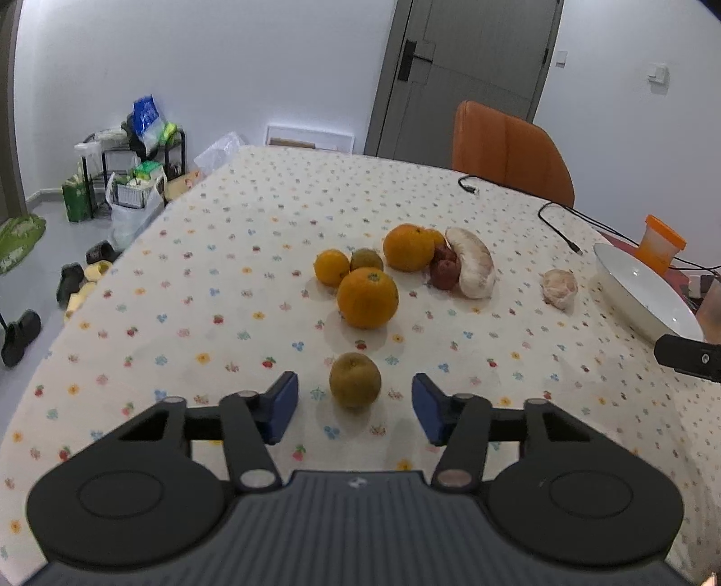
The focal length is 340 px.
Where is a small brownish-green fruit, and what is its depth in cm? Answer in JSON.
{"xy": [354, 380], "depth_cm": 15.6}
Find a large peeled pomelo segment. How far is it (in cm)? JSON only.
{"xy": [473, 263], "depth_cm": 27.0}
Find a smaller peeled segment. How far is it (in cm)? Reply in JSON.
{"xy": [559, 287], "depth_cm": 28.4}
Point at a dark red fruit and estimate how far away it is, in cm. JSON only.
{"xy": [444, 272], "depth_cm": 25.8}
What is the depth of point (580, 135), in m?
1.131
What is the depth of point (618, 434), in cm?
17.0
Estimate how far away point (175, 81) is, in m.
1.280
